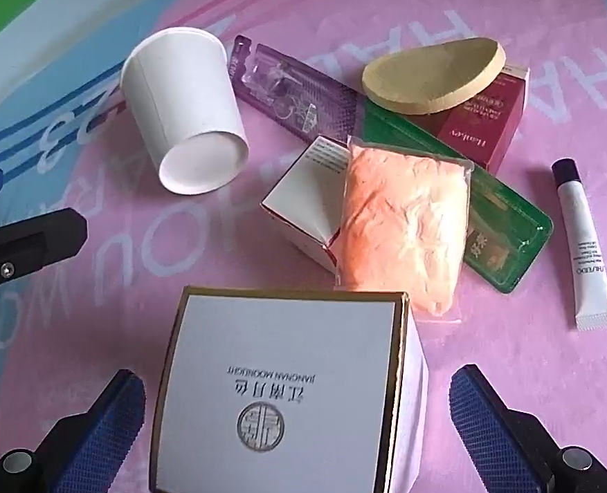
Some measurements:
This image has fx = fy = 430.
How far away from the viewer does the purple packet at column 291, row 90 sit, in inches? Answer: 9.3 in
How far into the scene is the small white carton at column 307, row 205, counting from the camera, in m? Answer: 0.174 m
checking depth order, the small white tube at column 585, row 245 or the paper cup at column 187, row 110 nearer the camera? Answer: the small white tube
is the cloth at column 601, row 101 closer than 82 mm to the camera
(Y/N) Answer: N
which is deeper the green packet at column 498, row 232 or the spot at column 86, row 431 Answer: the green packet at column 498, row 232
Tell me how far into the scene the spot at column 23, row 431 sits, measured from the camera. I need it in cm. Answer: 22.7 cm
